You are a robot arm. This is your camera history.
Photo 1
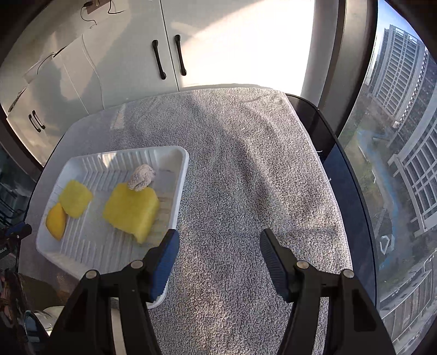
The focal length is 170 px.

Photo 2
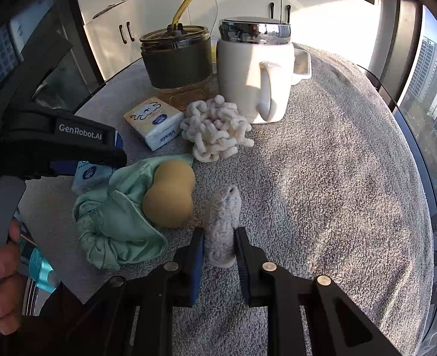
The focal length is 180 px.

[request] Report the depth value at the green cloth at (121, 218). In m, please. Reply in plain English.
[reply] Around 0.100 metres.
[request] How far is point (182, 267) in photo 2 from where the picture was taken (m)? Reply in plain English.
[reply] 0.075 metres from the camera.
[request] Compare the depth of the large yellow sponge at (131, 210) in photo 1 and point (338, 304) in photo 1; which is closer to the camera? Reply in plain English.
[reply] Pretty sure it's point (338, 304) in photo 1.
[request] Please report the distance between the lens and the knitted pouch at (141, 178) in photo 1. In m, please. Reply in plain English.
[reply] Roughly 0.178 metres from the viewpoint.
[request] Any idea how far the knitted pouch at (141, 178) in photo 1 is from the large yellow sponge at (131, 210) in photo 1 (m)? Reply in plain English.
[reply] Looks like 0.040 metres.
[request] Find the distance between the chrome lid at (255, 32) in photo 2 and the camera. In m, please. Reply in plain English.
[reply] About 0.125 metres.
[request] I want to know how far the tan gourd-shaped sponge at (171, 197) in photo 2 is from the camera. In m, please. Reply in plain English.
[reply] I'd say 0.126 metres.
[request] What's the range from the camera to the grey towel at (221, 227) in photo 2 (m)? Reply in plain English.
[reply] Its depth is about 0.106 metres.
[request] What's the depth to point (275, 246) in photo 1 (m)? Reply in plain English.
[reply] Point (275, 246) in photo 1 sits about 0.089 metres away.
